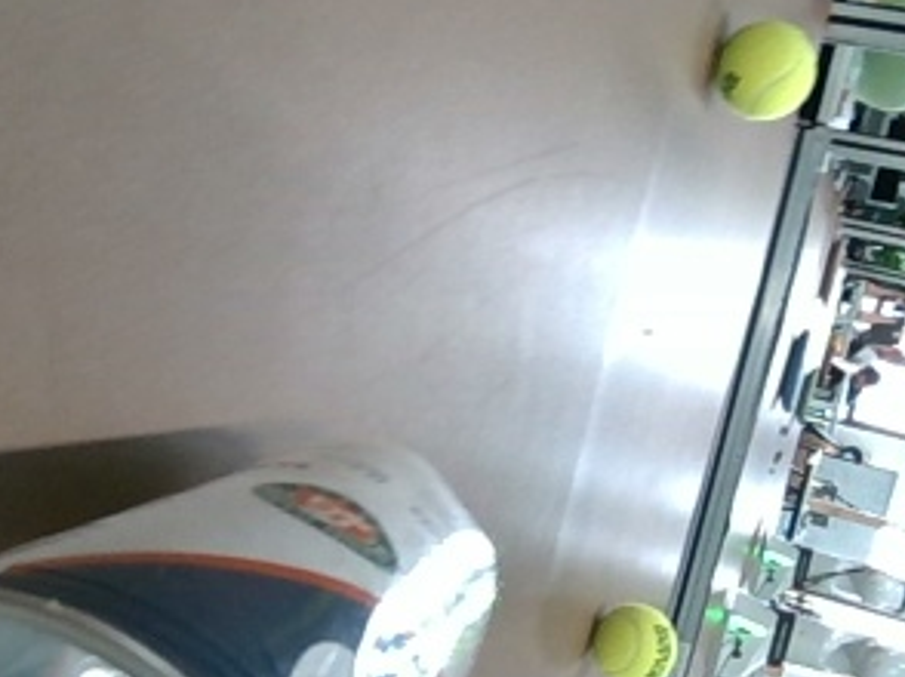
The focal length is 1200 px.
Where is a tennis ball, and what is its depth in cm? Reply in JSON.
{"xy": [764, 69], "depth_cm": 81.1}
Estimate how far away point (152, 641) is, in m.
0.133
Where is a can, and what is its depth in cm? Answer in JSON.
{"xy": [164, 666], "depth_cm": 13.1}
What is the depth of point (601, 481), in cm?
84.4
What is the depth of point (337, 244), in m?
0.341
